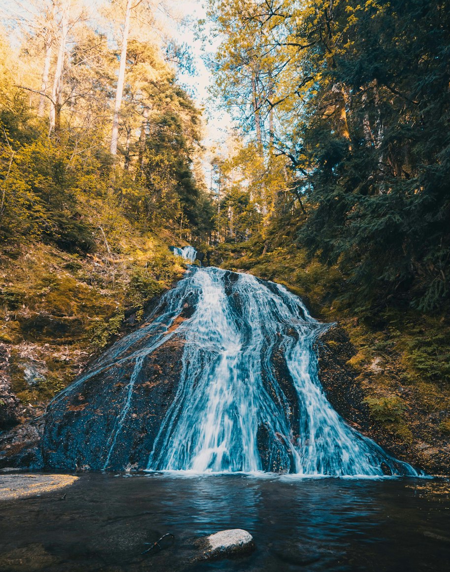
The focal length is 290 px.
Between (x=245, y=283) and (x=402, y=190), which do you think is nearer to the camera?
(x=402, y=190)

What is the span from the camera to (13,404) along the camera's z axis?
244 inches

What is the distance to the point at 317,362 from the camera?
7.28 m

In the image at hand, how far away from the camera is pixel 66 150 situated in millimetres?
12171

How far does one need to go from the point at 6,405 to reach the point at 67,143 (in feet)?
39.4

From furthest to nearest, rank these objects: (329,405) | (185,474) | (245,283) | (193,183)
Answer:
(193,183)
(245,283)
(329,405)
(185,474)

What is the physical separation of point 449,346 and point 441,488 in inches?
122

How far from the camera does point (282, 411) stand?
615cm

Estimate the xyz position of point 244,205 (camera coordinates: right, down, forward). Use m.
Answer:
(1.81, -7.30, 26.34)

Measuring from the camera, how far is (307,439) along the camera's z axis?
5.50 meters

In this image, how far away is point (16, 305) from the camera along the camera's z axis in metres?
8.03

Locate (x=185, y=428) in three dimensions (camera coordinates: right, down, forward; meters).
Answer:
(-0.81, 2.95, 5.96)

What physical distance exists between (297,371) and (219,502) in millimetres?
4195

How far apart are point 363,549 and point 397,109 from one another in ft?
30.8

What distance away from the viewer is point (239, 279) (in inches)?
529

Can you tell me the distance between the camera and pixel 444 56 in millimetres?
5399

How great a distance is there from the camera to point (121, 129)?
21213mm

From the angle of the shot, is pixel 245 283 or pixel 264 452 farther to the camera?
pixel 245 283

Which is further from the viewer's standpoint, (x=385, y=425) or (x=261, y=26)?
(x=261, y=26)

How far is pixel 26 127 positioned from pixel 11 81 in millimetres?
4058

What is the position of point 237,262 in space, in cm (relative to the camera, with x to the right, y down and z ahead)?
(85, -160, 1964)

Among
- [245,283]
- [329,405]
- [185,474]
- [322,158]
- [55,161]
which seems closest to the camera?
[185,474]

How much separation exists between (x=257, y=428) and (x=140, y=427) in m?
2.41
